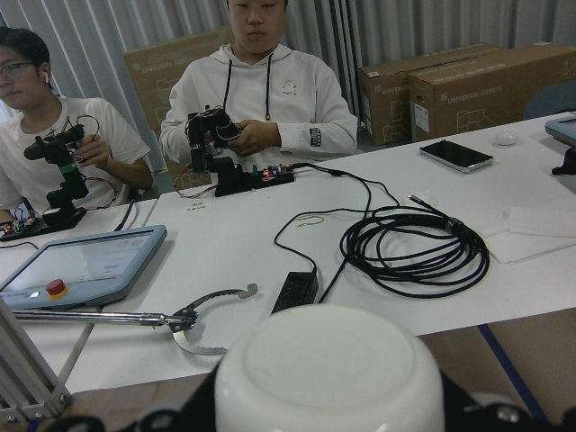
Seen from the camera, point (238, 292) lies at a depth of 667 mm.
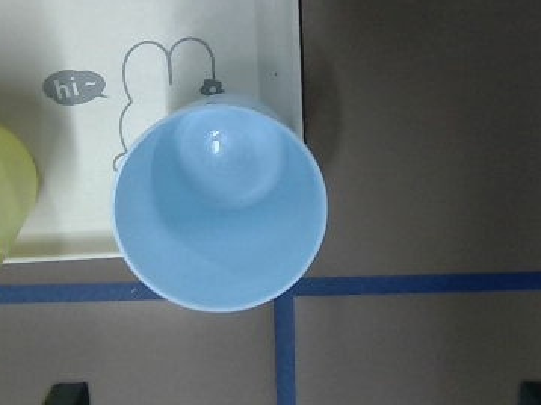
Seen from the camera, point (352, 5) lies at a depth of 307 mm.
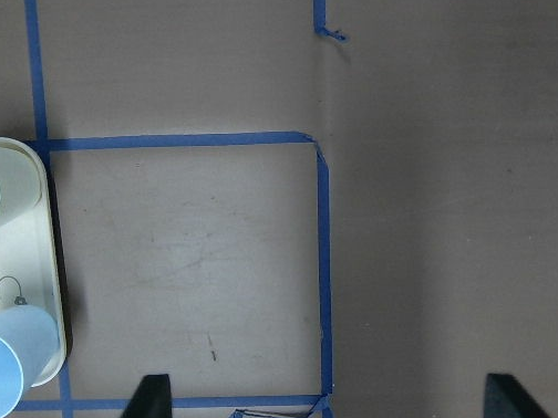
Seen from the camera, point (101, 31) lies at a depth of 428 mm.
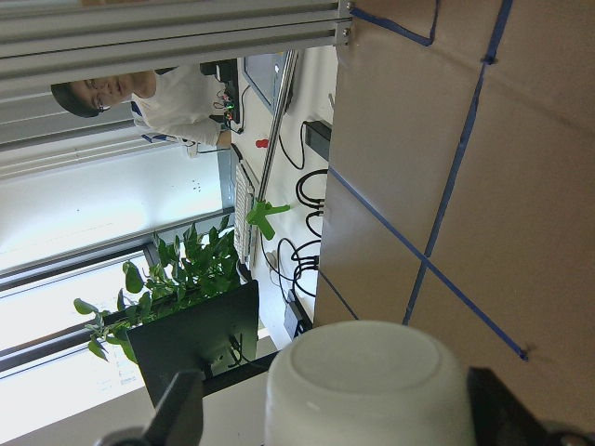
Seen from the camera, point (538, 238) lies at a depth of 393 mm.
